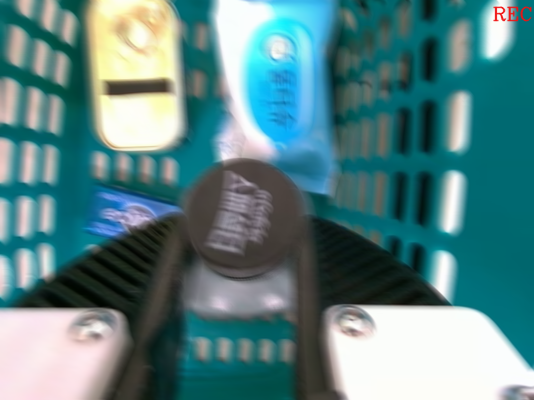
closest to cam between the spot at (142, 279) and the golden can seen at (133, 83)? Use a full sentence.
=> Between the spot at (142, 279) and the golden can seen at (133, 83), the one more in the foreground is the spot at (142, 279).
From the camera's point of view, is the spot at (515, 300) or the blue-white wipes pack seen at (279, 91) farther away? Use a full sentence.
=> In terms of distance to the camera, between the blue-white wipes pack seen at (279, 91) and the spot at (515, 300) the larger belongs to the blue-white wipes pack seen at (279, 91).
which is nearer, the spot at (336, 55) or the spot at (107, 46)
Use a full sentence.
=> Out of the spot at (336, 55) and the spot at (107, 46), closest to the camera is the spot at (107, 46).
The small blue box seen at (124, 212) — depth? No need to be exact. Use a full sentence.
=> Measured from the camera, the small blue box seen at (124, 212) is 24 centimeters away.
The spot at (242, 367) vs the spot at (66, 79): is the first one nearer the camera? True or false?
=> false
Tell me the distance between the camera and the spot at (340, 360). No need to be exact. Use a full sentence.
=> The distance between the lens and the spot at (340, 360) is 6 centimeters.
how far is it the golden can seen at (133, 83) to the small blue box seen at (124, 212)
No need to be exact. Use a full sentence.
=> As the crow flies, the golden can seen at (133, 83) to the small blue box seen at (124, 212) is 9 centimeters.
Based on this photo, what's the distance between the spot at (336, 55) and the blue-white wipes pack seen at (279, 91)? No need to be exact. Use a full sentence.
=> Going straight from the spot at (336, 55) to the blue-white wipes pack seen at (279, 91) covers 6 centimeters.
